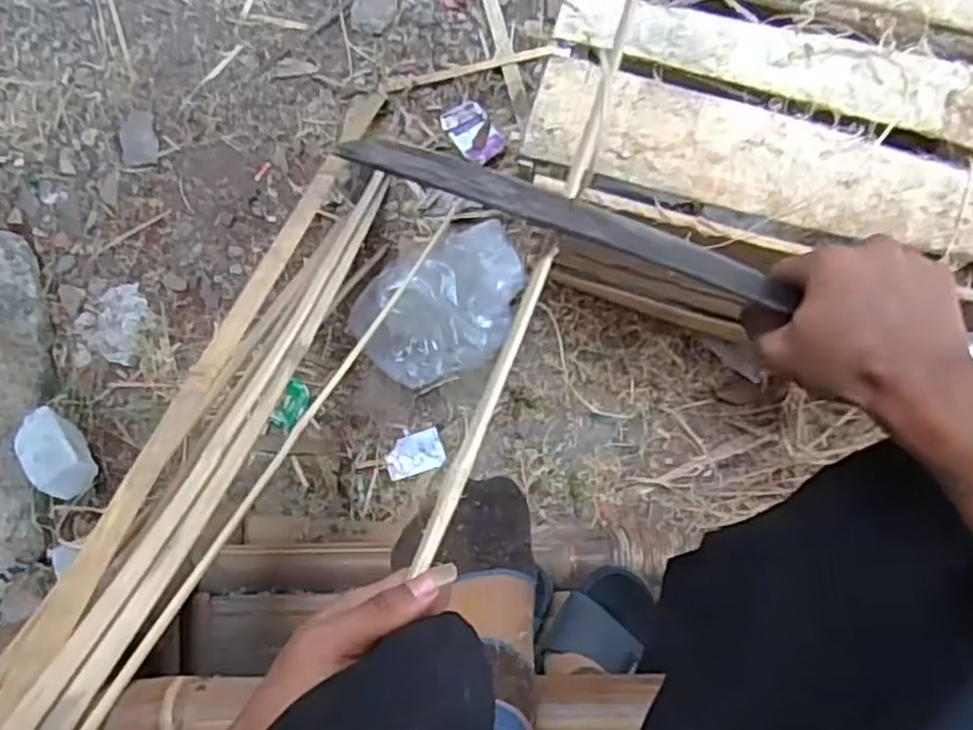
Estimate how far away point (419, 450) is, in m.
1.125
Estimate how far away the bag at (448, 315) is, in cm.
107.6
